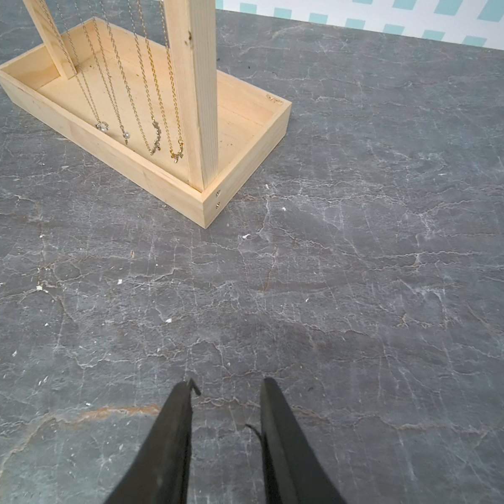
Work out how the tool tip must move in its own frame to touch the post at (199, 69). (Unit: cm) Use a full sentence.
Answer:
It's 1.7 centimetres left, 10.0 centimetres up and 13.2 centimetres forward in the gripper's frame.
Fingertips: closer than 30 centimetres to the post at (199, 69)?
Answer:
yes
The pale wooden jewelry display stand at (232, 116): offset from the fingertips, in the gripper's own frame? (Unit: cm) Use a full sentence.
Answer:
Move the gripper 0.6 centimetres right, 6.4 centimetres up and 30.4 centimetres forward.
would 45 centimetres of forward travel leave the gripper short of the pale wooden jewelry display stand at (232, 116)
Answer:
no
